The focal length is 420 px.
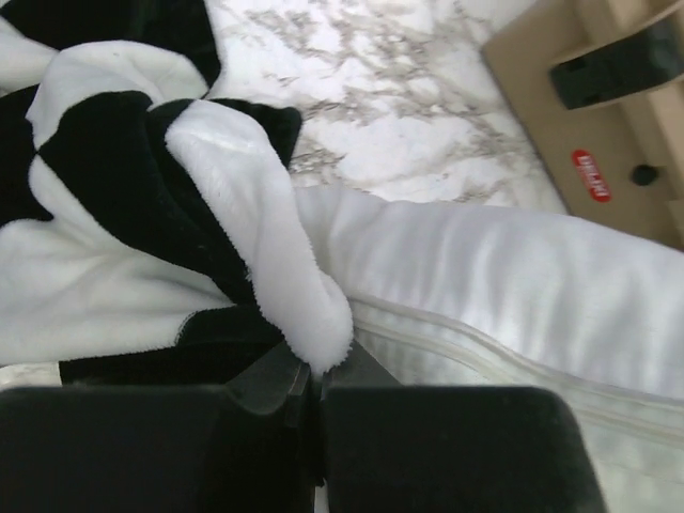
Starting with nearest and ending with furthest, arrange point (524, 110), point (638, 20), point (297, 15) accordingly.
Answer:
1. point (638, 20)
2. point (297, 15)
3. point (524, 110)

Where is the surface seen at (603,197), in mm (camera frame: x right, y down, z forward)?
(320, -80, 515)

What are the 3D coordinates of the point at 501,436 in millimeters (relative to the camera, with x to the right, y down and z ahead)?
(12, 13, 31)

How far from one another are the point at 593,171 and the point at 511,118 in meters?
0.12

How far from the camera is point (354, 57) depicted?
1.463 ft

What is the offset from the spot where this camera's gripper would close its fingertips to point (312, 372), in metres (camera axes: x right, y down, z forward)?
(0.000, 0.004, -0.061)

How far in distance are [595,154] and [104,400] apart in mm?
560

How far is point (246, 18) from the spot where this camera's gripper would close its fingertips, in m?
0.37

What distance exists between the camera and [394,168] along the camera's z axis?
18.66 inches

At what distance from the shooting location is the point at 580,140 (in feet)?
1.58

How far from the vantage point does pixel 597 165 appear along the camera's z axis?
0.49 m

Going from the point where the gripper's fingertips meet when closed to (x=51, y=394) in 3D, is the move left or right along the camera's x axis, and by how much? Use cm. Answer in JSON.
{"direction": "left", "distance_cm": 1.7}

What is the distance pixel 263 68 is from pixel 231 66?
3.1cm

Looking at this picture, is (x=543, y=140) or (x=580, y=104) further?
(x=543, y=140)

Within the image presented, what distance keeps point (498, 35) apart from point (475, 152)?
0.433 feet

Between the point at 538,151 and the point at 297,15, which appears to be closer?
the point at 297,15

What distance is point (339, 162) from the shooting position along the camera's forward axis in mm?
446

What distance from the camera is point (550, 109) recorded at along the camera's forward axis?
1.573 ft

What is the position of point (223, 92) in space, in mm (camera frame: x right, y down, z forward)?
(-115, -160, 394)

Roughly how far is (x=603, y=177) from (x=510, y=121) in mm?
132

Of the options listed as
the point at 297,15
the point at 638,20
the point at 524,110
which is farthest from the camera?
the point at 524,110

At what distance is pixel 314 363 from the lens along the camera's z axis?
0.09 m

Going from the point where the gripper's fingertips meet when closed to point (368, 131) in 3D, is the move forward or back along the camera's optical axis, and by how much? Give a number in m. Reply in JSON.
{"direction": "forward", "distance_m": 0.309}

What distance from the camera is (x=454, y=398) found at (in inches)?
1.31

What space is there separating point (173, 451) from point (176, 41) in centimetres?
41.0

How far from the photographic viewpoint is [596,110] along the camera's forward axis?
43.4 cm
